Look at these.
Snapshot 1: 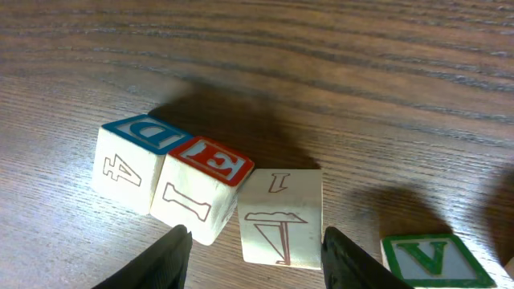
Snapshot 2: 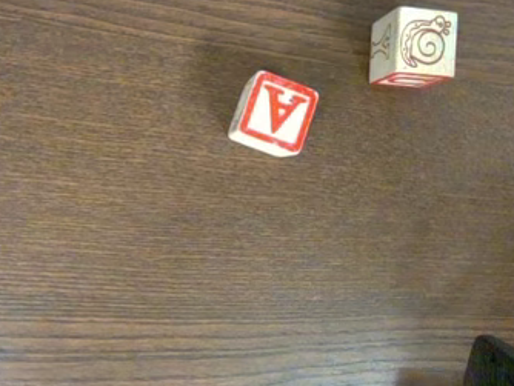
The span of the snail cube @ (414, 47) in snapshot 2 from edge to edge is 40 millimeters.
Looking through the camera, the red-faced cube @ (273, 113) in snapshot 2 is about 223 millimeters away.
